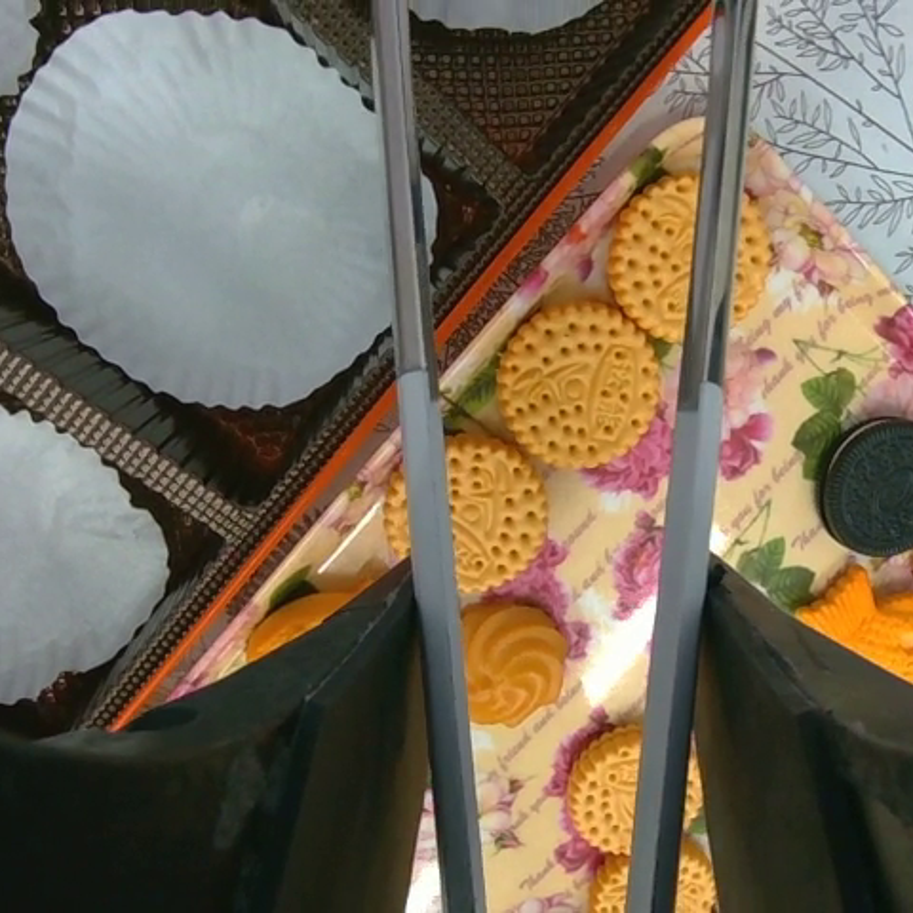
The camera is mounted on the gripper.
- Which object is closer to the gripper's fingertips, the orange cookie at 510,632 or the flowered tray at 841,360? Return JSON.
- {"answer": "orange cookie"}
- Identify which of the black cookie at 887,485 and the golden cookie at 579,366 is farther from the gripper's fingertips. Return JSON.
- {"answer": "black cookie"}
